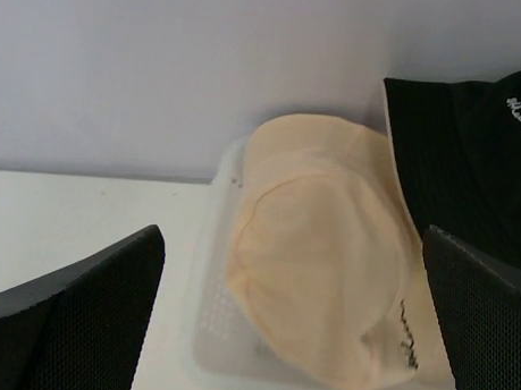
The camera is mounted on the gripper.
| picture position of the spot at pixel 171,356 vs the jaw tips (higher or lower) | lower |
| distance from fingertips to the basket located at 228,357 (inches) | 12.2 |
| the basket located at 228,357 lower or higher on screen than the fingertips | lower |
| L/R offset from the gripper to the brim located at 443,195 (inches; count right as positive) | 4.0 |
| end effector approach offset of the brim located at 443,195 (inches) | 4.2 |
